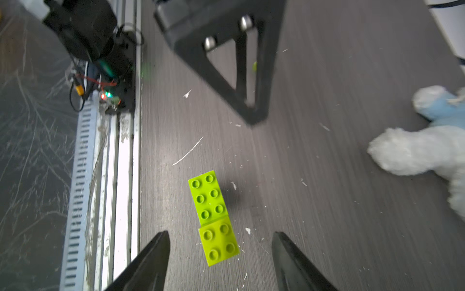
Input: sideways offset the matte grey wood grain at (373, 224) vs gripper
Output: 25.6 cm right
Input: sideways offset the lime-green lego brick at (217, 232) vs gripper
Output: 0.8 cm left
Input: Along the approach direction, how far must the gripper still advance to reach the matte grey wood grain at (373, 224)?
Output: 13.5 cm
Input: Teleop check — nudging the hand 3 cm forward, would it still be short of the lime-green lego brick at (217, 232)?
Output: yes
